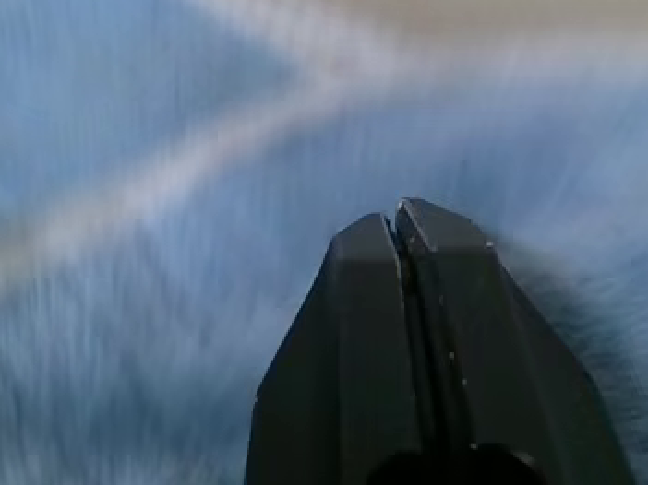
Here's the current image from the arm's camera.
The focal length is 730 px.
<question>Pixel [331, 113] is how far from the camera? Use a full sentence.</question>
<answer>Looking through the camera, pixel [331, 113] is about 0.116 meters away.</answer>
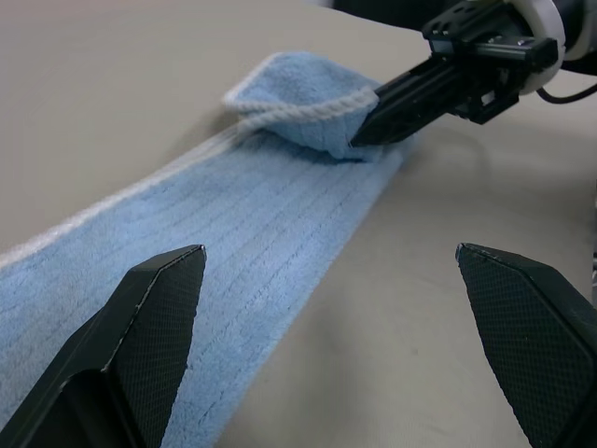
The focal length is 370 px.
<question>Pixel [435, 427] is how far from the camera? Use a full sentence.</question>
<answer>Looking through the camera, pixel [435, 427] is about 0.135 meters away.</answer>
